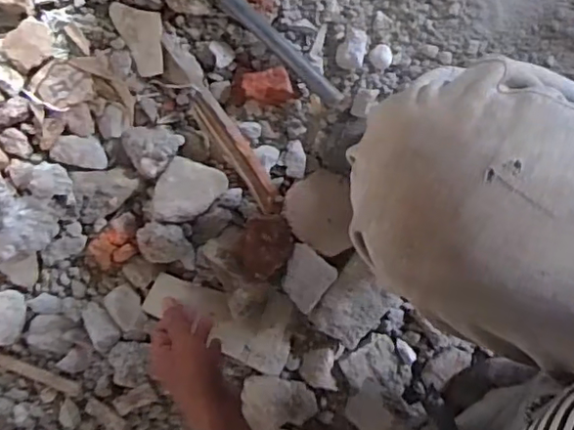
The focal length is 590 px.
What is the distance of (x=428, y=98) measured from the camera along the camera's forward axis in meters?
0.295

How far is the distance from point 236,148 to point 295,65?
121 mm

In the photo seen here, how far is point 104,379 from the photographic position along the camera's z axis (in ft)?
2.497

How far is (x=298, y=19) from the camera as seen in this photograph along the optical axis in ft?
2.286

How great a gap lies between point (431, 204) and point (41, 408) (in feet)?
2.191

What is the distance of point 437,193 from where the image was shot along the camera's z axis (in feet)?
0.893

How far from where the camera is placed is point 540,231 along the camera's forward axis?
0.870ft

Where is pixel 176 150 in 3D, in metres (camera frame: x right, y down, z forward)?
(-0.135, -0.079, 0.719)

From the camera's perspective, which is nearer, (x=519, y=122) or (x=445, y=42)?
(x=519, y=122)

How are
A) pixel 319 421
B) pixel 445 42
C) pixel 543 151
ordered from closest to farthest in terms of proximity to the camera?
pixel 543 151 < pixel 445 42 < pixel 319 421

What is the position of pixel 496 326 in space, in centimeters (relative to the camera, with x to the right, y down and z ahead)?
(10.7, 5.7, 30.2)

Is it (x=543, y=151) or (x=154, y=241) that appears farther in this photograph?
(x=154, y=241)

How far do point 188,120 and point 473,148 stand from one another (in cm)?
50.6

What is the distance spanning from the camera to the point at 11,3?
0.698 metres

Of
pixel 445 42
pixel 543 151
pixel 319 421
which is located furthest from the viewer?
pixel 319 421

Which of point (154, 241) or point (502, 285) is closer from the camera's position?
point (502, 285)

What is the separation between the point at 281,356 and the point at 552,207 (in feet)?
1.742

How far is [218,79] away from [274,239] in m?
0.209

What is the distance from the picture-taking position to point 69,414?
2.494ft

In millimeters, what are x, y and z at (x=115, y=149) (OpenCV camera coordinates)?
(-213, -82, 734)

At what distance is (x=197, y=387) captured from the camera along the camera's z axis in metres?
0.579

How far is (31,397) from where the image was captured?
29.85 inches

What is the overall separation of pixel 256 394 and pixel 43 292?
0.300m
